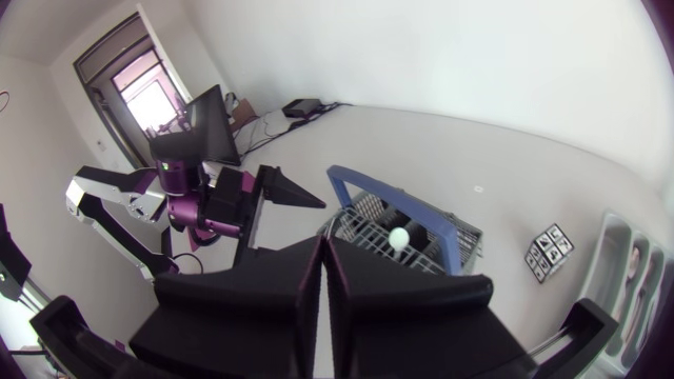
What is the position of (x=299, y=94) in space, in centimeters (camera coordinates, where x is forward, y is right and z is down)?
(139.2, -16.9, -50.8)

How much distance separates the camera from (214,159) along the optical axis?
1228 millimetres

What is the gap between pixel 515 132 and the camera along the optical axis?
51.4 centimetres

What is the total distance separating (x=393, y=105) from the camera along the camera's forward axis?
0.887m

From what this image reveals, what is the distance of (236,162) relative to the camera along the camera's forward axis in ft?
3.373

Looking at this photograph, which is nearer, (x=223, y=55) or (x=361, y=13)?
(x=361, y=13)

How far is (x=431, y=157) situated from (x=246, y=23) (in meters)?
1.386

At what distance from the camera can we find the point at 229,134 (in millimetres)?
994

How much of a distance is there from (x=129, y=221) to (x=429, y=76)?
289.2cm

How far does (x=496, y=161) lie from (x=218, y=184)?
0.586 meters

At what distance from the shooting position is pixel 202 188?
0.275 meters

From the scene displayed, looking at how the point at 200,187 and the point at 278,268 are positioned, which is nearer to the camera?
the point at 278,268

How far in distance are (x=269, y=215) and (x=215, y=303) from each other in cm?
67.1

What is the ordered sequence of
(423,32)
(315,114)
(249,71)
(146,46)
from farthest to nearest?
(146,46)
(249,71)
(315,114)
(423,32)

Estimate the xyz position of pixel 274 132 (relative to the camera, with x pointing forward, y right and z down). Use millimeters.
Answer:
(1213, -276, -237)

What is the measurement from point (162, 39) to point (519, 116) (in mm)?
2869

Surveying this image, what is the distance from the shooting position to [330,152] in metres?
0.826

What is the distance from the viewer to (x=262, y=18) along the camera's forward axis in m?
1.092

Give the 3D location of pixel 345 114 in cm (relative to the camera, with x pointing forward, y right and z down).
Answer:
(102.3, 8.1, -27.8)

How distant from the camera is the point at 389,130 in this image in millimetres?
782

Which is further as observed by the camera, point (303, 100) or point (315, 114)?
point (303, 100)

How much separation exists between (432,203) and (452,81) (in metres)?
0.405

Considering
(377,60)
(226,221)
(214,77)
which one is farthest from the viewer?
(214,77)
